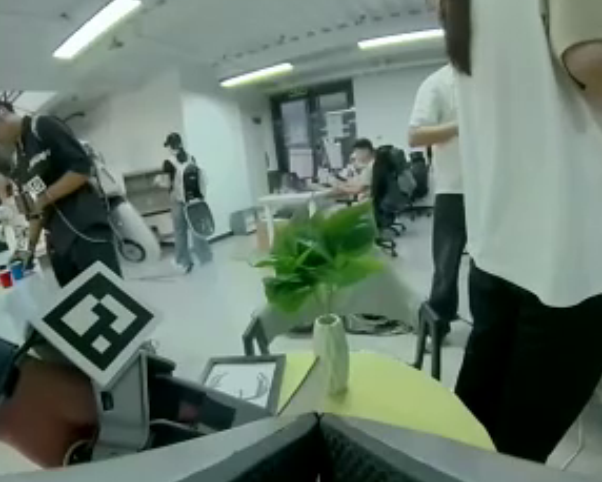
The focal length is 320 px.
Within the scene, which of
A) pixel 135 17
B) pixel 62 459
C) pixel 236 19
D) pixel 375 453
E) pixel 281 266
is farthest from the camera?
pixel 236 19

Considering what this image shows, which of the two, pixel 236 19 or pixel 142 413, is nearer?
pixel 142 413

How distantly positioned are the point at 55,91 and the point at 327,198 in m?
3.917

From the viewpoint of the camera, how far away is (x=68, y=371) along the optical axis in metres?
0.166

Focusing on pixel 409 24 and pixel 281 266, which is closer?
pixel 281 266

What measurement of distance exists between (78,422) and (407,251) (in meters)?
3.408

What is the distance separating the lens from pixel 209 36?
350.0 cm

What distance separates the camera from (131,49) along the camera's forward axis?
3260 mm

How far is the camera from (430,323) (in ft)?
2.462

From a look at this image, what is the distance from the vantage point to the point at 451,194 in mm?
1399

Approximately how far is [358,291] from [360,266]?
627 mm

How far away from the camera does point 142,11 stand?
8.573 ft

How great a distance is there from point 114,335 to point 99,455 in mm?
73

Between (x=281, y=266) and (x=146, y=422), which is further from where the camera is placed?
(x=281, y=266)

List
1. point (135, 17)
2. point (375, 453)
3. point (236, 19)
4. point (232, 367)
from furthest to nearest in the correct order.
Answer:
point (236, 19)
point (135, 17)
point (232, 367)
point (375, 453)

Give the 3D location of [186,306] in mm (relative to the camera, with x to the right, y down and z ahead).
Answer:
(-963, 536, 2544)

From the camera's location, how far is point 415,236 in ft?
12.431

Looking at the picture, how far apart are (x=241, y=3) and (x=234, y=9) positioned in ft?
0.498

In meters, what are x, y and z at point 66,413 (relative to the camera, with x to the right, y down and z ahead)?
(-0.148, 0.104, 0.157)

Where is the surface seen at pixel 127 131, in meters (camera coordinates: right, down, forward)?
(-2.615, -1.659, 4.382)

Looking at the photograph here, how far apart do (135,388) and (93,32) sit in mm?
3148

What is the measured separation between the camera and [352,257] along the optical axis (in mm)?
395

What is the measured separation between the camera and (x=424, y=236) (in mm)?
3746
